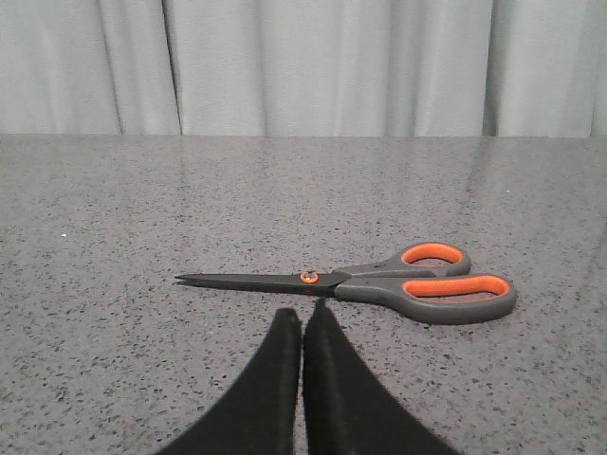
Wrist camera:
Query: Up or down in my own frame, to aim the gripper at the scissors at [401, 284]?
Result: down
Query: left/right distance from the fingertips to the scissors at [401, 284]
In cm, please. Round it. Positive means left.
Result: -6
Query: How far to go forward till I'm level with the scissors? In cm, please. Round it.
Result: 14
